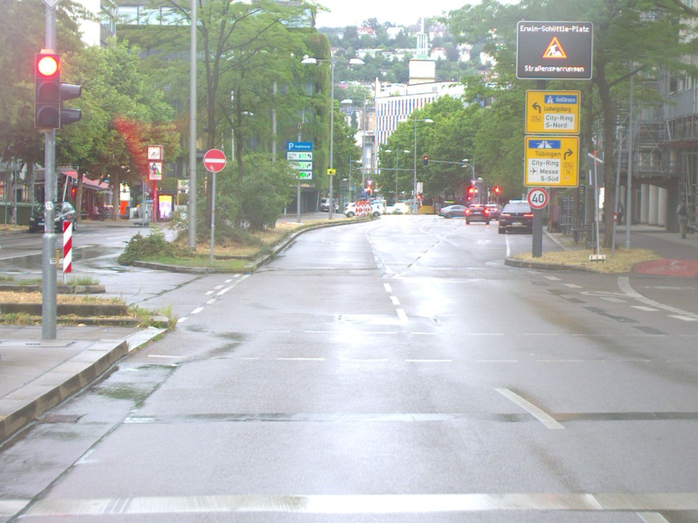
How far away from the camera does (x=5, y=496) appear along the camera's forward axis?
31.5 ft

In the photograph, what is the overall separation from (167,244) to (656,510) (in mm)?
39872

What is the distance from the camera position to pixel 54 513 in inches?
351

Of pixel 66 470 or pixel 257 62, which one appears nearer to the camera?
pixel 66 470

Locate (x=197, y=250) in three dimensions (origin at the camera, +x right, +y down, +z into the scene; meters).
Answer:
(-4.26, -0.31, 48.12)

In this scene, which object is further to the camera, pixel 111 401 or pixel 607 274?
pixel 607 274

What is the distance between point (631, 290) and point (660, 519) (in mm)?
26323

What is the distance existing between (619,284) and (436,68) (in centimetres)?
1293

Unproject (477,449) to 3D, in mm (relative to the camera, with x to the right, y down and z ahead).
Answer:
(838, 1219, 11123)

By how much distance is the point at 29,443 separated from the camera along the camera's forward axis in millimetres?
12156

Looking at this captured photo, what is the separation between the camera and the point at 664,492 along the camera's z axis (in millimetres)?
9491

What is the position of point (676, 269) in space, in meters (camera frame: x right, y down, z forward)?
(8.13, 0.21, 42.41)

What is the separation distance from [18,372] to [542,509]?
7.13 m

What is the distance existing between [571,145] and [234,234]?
12215 millimetres

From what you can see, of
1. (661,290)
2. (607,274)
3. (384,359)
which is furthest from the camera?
(607,274)

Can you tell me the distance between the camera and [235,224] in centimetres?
5502

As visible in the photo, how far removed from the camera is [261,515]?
28.9 ft

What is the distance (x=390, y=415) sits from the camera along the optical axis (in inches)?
516

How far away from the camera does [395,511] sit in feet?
29.5

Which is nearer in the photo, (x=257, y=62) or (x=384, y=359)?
(x=384, y=359)

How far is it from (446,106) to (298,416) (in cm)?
3524

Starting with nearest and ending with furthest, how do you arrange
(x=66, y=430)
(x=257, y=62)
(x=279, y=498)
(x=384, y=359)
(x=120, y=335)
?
(x=279, y=498) → (x=66, y=430) → (x=384, y=359) → (x=120, y=335) → (x=257, y=62)

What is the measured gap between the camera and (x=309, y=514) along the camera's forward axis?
8.83 m
